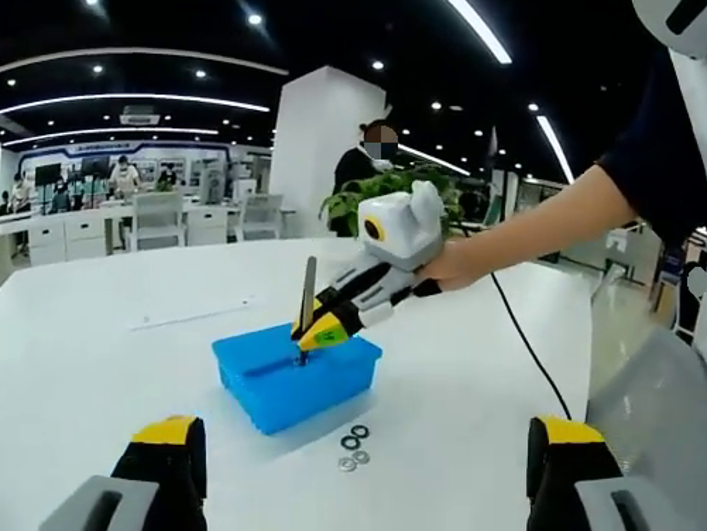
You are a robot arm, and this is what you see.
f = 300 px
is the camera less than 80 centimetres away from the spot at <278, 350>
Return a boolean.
true

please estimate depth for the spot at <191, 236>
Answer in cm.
237.4 centimetres

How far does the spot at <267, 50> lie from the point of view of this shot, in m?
2.891 metres

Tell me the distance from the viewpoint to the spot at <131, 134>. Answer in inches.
167.3 inches

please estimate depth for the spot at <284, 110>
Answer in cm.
350.7 centimetres

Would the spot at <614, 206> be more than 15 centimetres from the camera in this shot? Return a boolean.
true

